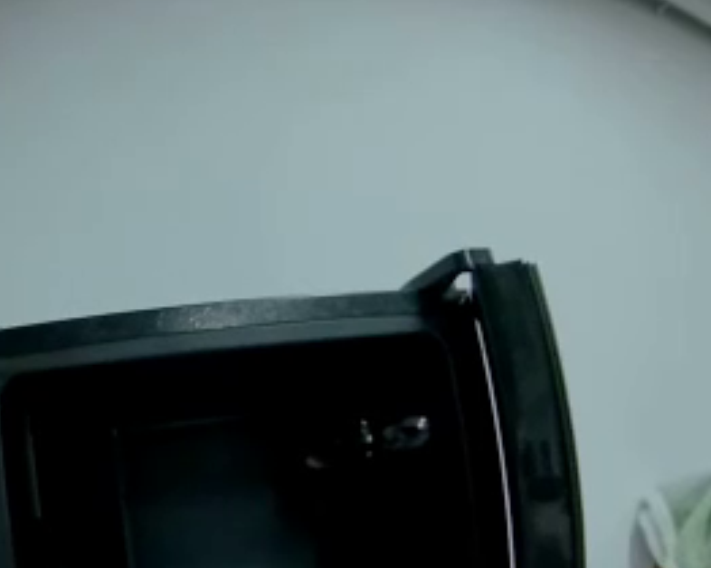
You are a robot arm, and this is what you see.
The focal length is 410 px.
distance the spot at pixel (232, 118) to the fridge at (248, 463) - 79 cm.
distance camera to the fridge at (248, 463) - 48 cm.
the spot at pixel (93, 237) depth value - 75 cm.
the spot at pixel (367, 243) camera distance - 91 cm.
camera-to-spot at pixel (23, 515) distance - 17 cm.
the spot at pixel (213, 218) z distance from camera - 83 cm.
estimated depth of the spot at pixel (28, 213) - 73 cm.
